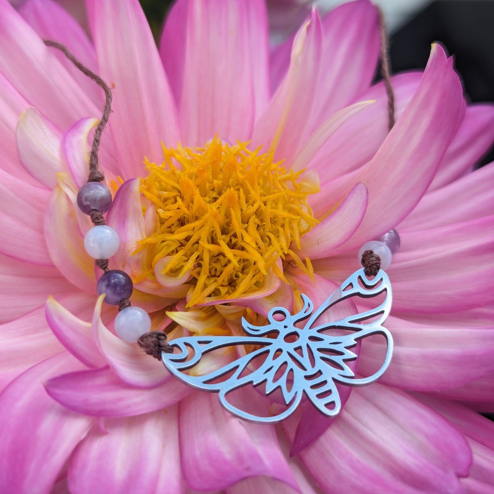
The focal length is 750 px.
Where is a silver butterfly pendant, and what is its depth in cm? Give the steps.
Position in the image: (292, 351)
Endpoints: (183, 381), (387, 316)
Size in pixels = √((387 − 183)² + (381 − 316)²) = 214 px
True size ≈ 4.7 cm
Distance from the camera = focal length × true size ÷ size in pixels = 750 × 4.7 ÷ 214 = 16.5 cm
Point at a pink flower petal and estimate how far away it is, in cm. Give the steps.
Position in the image: (408, 154)
Endpoints: (359, 246), (450, 66)
Size in pixels = √((450 − 359)² + (246 − 66)²) = 202 px
True size ≈ 4.7 cm
Distance from the camera = focal length × true size ÷ size in pixels = 750 × 4.7 ÷ 202 = 17.5 cm
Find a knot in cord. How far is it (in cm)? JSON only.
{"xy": [155, 344], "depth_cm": 16.4}
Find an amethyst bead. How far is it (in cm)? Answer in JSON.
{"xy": [115, 286], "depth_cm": 16.7}
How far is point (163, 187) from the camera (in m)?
0.185
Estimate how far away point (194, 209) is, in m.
0.177
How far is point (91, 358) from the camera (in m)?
0.158
